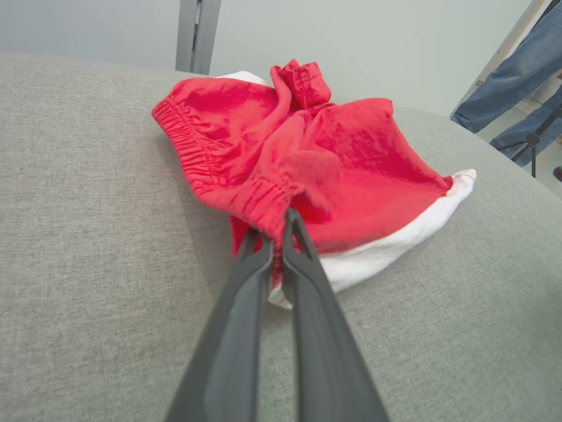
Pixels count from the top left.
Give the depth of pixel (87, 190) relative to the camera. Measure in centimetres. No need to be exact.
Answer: About 17 centimetres.
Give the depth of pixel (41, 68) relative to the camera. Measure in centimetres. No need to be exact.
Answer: About 25 centimetres.
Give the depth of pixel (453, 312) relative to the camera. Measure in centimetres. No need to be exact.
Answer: About 20 centimetres.
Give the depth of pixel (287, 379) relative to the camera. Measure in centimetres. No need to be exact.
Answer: About 14 centimetres.
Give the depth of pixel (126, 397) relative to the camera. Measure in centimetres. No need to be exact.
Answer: About 11 centimetres.
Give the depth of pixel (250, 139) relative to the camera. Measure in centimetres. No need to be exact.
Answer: About 22 centimetres.
